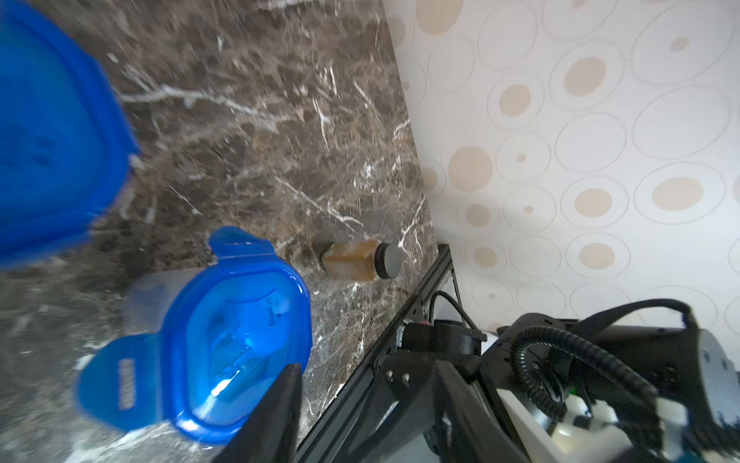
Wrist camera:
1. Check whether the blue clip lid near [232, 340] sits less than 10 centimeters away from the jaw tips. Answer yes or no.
Yes.
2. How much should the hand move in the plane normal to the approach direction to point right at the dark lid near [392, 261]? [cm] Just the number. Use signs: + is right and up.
[+3.2, -8.7]
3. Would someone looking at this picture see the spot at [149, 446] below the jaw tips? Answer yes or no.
Yes.
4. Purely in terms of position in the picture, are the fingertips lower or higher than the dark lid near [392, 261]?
Lower.
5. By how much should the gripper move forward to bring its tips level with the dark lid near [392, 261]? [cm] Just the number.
20.7
